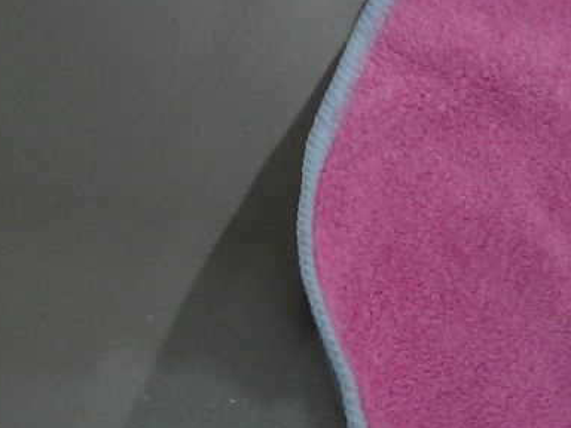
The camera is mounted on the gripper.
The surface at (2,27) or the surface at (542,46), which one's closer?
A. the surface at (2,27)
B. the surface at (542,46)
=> A. the surface at (2,27)
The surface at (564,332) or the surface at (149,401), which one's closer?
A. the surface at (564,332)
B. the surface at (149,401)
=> B. the surface at (149,401)
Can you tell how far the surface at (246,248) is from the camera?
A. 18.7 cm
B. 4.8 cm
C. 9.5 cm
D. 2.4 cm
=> A. 18.7 cm
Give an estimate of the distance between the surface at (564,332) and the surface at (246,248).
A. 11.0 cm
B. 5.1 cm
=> A. 11.0 cm
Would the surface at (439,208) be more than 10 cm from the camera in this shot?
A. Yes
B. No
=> A. Yes
